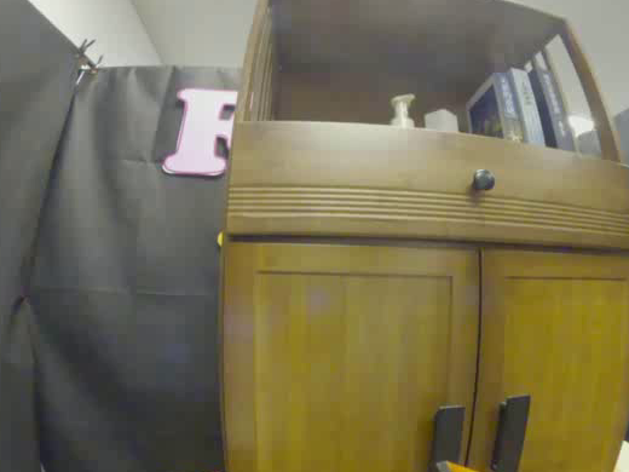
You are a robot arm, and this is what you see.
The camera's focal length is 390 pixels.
Estimate how far from the lens point (376, 454) is.
33.0cm

Between point (376, 454) and point (553, 321), how far is it?
24.5cm

camera distance: point (87, 241) less than point (526, 431)? Return a boolean.
False

How much distance separates the camera from point (553, 321)?
34.4cm

need distance point (518, 337) to point (416, 418)
14.2cm

depth from camera for point (416, 418)
33.6cm

depth of point (518, 337)
34.5cm

